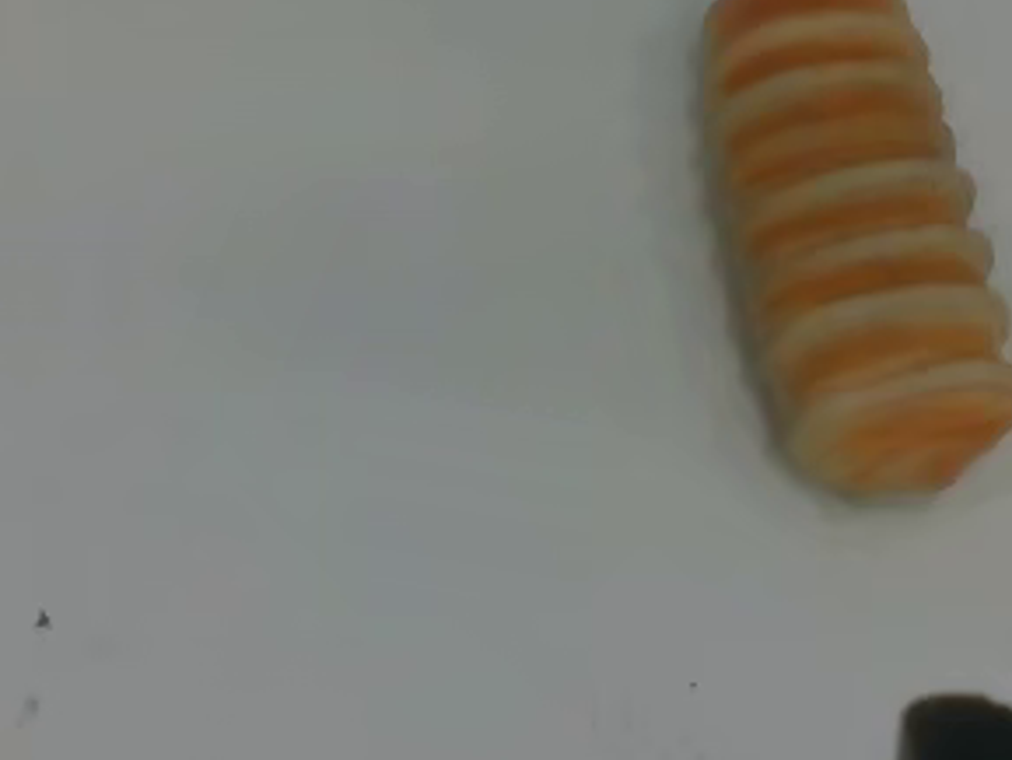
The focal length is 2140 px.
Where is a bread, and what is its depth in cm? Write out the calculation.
Pixel: (877, 320)
Endpoints: (735, 262), (971, 199)
Apparent size = sqrt((971 - 735)^2 + (262 - 199)^2) = 244 px
Real size: about 6.1 cm
Depth = focal length * real size / apparent size = 2140 * 6.1 / 244 = 53.5 cm
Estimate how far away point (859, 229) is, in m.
0.524
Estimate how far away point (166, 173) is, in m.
0.558
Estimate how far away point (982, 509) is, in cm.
54.0
